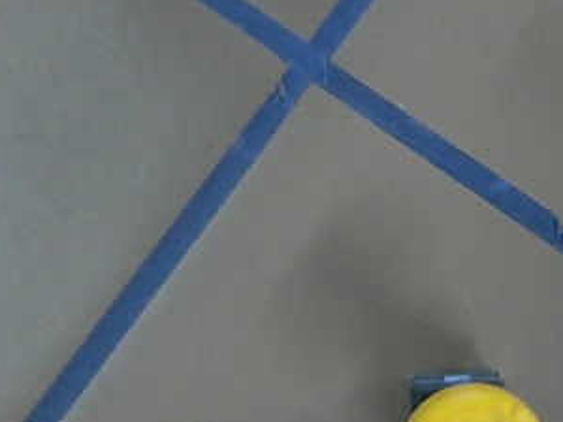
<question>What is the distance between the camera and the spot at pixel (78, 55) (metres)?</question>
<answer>0.327</answer>
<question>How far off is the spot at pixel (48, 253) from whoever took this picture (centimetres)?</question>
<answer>32.0</answer>
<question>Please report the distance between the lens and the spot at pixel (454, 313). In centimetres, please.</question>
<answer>30.2</answer>
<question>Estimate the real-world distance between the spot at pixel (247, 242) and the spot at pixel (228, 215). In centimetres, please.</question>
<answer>1.1</answer>
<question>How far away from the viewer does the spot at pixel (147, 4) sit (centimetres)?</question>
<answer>32.6</answer>
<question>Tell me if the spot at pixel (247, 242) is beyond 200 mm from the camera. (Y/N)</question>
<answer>Y.</answer>
